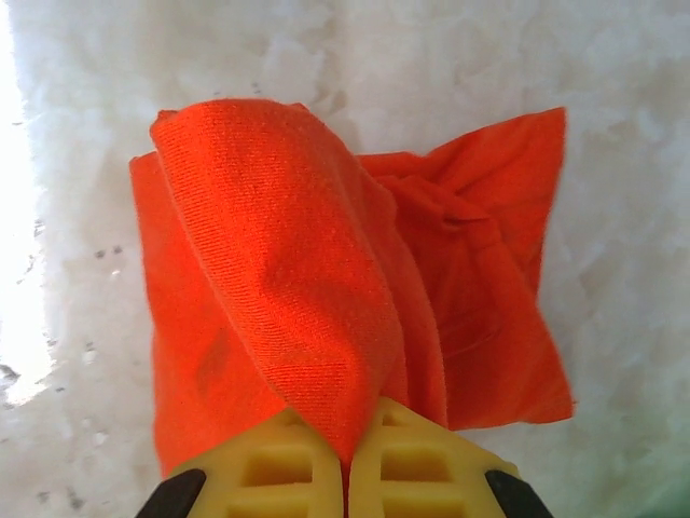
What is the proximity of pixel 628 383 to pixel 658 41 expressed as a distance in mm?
226

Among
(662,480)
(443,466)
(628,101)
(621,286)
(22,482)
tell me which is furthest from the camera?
(662,480)

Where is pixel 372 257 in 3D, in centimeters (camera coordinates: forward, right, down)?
(8.6, 0.6, -0.1)

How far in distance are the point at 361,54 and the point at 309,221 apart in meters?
0.18

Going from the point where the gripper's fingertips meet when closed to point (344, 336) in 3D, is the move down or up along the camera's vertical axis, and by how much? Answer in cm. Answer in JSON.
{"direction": "up", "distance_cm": 2.3}

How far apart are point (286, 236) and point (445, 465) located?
0.148ft

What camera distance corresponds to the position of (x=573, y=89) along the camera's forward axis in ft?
0.84

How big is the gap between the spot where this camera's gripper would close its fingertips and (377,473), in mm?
31

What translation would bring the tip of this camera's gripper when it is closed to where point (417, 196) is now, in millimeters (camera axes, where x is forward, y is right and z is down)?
(134, 38, -71)

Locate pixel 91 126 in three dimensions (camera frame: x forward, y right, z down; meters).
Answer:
(0.206, -0.124, -0.067)

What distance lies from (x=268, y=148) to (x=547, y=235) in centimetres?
23.8

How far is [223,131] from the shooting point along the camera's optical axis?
0.07 m

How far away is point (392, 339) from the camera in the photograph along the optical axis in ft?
0.28

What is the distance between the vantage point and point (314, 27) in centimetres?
22.0

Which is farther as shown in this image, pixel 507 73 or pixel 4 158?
pixel 507 73

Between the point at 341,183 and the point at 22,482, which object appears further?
the point at 22,482

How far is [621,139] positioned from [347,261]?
0.27 m

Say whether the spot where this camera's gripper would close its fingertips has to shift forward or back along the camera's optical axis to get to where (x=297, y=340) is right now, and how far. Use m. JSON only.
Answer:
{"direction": "back", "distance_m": 0.022}

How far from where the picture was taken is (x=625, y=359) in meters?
0.29

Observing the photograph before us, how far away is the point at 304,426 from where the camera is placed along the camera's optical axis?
0.08 meters

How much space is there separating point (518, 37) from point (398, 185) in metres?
0.12

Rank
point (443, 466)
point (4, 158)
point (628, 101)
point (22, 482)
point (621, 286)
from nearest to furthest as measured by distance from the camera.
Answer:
point (443, 466)
point (4, 158)
point (22, 482)
point (628, 101)
point (621, 286)

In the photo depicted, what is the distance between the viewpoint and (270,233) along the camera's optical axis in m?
0.07

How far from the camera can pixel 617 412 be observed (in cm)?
30.0

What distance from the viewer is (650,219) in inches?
11.06

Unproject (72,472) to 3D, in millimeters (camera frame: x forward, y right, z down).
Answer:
(229, -149, 114)

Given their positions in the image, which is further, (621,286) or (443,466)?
(621,286)
